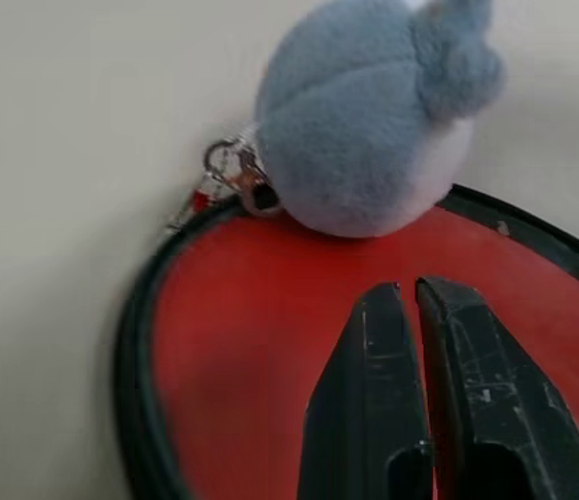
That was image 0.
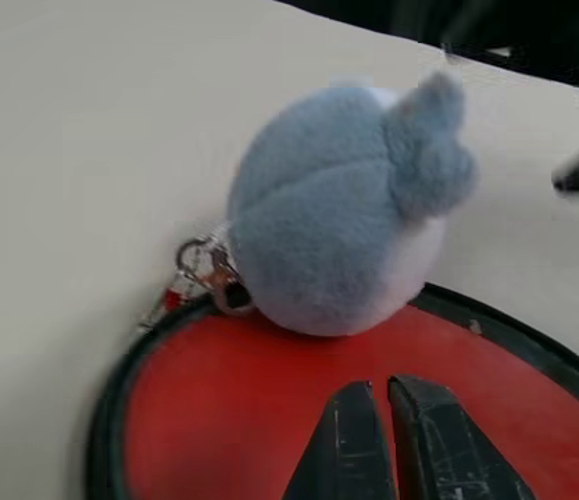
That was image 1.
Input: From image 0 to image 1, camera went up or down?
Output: up
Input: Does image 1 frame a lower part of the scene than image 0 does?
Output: no
